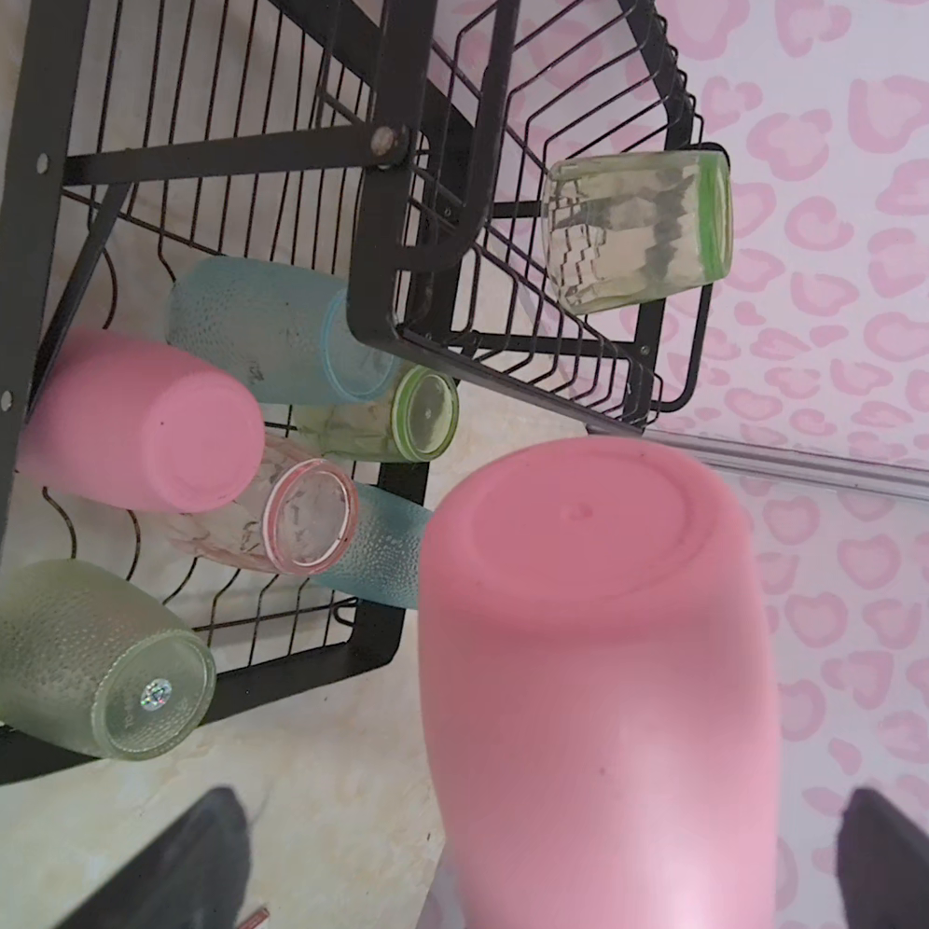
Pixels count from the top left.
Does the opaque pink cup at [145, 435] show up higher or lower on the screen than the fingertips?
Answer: higher
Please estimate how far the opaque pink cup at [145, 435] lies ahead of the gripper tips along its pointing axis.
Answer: 0.167 m
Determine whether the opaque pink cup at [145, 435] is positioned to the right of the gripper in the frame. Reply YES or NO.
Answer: NO
